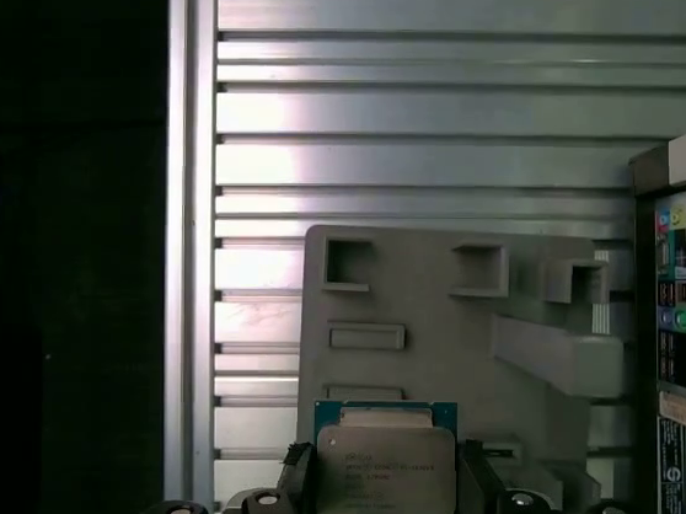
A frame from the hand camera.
Question: Is it the grey tray located at [456, 312] or the cpu located at [385, 474] that's closer to the camera?
Answer: the cpu

Question: Is it the surface at [289, 494] or the surface at [471, 283] that's closer to the camera?
Answer: the surface at [289, 494]

Question: Which has more distance from the camera: the surface at [137, 375] or the surface at [382, 181]?
Answer: the surface at [137, 375]

Question: quick check: the surface at [603, 492] or the surface at [22, 37] closer to cam?
Answer: the surface at [603, 492]

